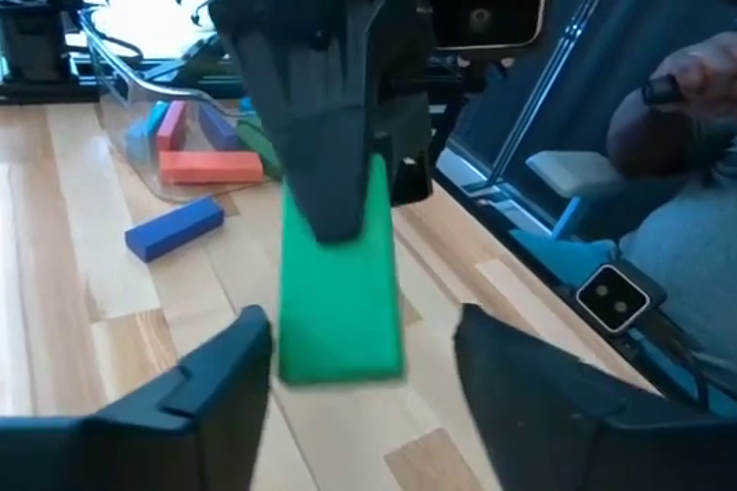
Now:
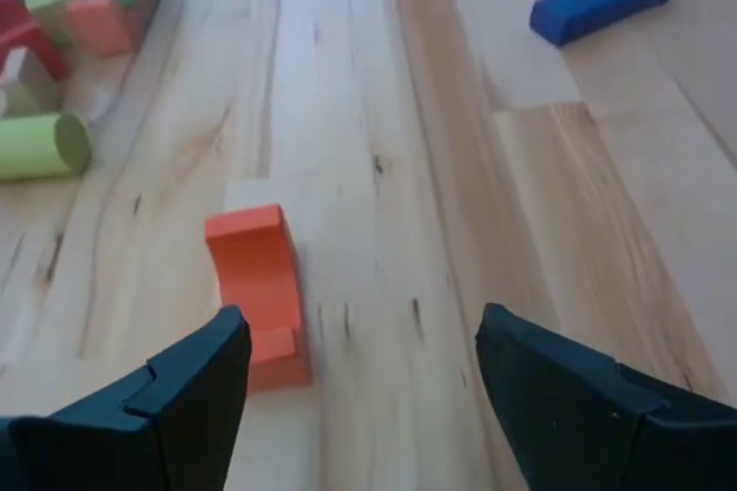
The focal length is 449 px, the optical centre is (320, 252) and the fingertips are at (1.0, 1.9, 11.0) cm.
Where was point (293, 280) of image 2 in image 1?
out of view
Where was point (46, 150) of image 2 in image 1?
out of view
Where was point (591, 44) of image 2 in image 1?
[170, 259]
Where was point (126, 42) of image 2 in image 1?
out of view
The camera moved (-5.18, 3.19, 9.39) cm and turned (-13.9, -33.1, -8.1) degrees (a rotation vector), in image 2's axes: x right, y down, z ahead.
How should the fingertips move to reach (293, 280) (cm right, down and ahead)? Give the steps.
Match in image 1: out of view, so can't triangulate
Estimated depth: about 17.1 cm
Right of the camera = (x - centre x) * depth / focal length = (293 - 320) * 17.1 / 449 = -1.0 cm
Down from the camera = (y - centre y) * depth / focal length = (280 - 252) * 17.1 / 449 = 1.1 cm
From the fingertips = (right, down, depth) - fingertips = (-1.0, 1.1, 17.1) - (1.0, 1.9, 11.0) = (-2.0, -0.8, 6.1) cm
Between the fingers? no
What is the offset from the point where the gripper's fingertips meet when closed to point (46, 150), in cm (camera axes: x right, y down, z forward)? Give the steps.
Match in image 1: out of view, so can't triangulate
Estimated depth: about 21.7 cm
Right of the camera: about -13.4 cm
Down from the camera: about -5.0 cm
From the fingertips = (right, down, depth) - fingertips = (-13.4, -5.0, 21.7) - (1.0, 1.9, 11.0) = (-14.4, -6.9, 10.7) cm
Between the fingers? no
